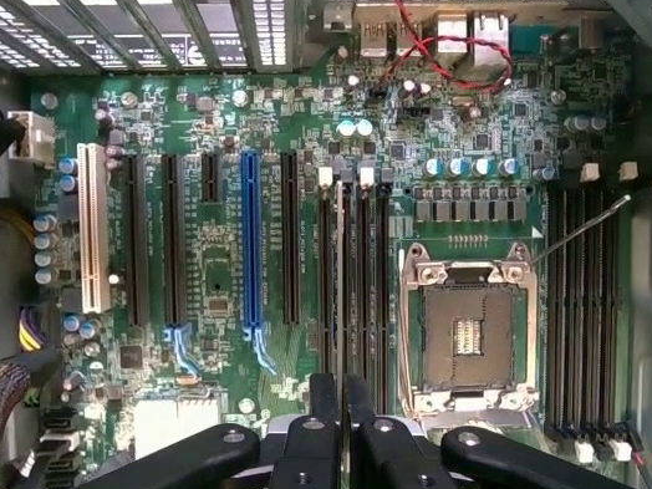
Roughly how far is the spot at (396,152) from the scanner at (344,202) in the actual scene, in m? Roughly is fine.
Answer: The camera can't see the scanner from here.
Estimate the real-world distance between the spot at (648,233) and the spot at (484,254). Report lengths in m. Roughly is fine.
Answer: 0.09 metres
Locate the motherboard with one point.
Answer: (225,269)
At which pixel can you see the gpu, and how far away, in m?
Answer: This photo doesn't show any gpu.
Determine the distance from the spot at (208,227) to the spot at (18,426). Report lengths in m. Roughly is fine.
Answer: 0.14 metres
